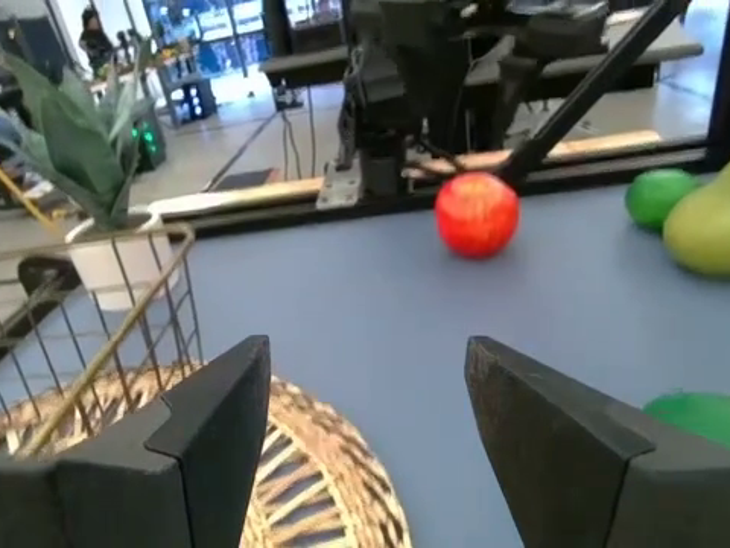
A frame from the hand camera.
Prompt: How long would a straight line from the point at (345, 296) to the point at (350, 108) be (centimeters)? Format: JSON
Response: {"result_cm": 22.6}

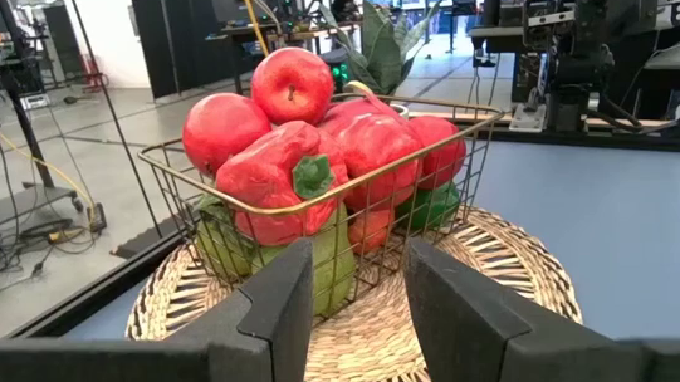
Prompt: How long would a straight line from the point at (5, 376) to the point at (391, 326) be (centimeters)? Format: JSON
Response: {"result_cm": 29.9}

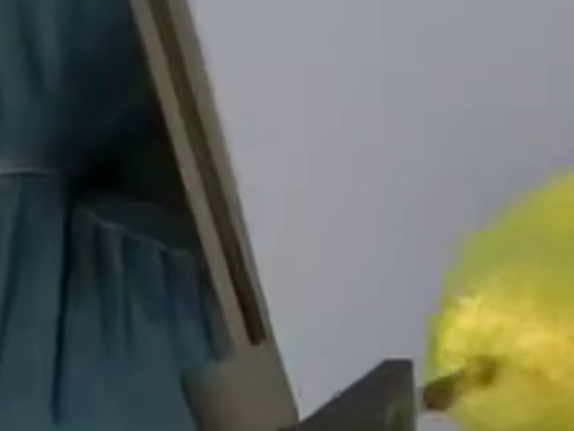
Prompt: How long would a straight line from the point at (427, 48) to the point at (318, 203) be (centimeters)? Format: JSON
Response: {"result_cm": 5.4}

